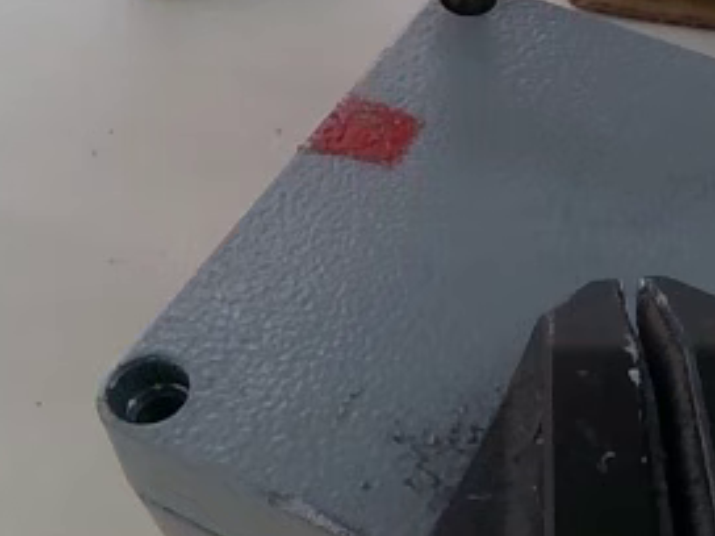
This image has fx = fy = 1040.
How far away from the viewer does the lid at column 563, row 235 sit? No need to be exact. ~11 cm
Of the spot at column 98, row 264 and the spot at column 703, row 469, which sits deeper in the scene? the spot at column 98, row 264
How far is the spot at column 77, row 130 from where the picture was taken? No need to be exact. ~21 cm
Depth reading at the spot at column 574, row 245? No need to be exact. ~11 cm
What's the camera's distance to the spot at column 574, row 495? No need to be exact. ~6 cm
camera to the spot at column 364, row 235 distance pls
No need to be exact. ~12 cm
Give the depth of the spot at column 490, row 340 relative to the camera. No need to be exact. ~11 cm
